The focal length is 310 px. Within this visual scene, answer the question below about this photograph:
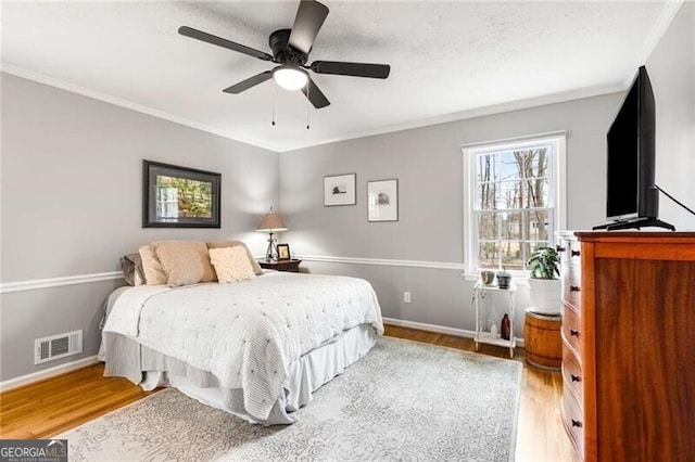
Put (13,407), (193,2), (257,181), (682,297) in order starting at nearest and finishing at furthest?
(682,297), (193,2), (13,407), (257,181)

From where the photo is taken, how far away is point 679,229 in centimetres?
180

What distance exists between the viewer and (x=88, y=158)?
113 inches

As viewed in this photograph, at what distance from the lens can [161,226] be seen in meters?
3.41

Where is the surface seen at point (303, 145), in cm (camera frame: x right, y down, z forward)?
(-66, -128, 469)

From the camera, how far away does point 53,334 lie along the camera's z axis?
104 inches

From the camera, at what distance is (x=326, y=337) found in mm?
2400

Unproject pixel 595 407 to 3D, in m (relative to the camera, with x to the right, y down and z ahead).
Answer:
(0.94, 0.67, 1.19)

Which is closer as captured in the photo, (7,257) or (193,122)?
(7,257)

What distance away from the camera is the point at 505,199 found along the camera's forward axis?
11.1ft

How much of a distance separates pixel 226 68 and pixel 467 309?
3.34 metres

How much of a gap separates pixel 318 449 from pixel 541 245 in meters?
2.79

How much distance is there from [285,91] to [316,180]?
5.82ft

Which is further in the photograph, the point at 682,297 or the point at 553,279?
the point at 553,279

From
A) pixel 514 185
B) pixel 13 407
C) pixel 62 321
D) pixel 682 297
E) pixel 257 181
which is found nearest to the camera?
pixel 682 297

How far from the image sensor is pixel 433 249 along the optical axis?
12.2 ft

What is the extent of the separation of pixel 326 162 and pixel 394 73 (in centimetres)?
207

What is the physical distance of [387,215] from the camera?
401cm

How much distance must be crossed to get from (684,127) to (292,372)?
2.71 m

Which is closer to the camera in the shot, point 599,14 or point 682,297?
point 682,297

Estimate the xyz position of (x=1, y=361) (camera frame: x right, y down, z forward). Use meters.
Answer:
(-2.63, 0.99, 2.38)

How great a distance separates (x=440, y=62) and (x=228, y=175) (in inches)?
116

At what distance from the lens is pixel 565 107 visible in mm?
3035
